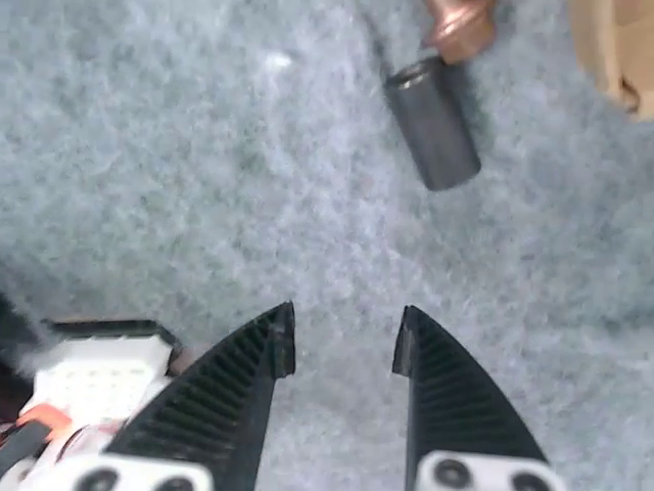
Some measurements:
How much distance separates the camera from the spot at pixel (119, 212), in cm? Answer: 17.4 centimeters from the camera.
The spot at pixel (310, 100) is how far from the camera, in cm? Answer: Around 14.6 centimeters.
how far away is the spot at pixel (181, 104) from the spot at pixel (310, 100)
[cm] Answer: 4.3 centimeters or so.
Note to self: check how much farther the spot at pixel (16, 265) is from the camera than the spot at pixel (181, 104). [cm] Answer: Around 4.2 centimeters deeper.
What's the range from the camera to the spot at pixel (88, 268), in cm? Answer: Depth: 18.9 centimeters.
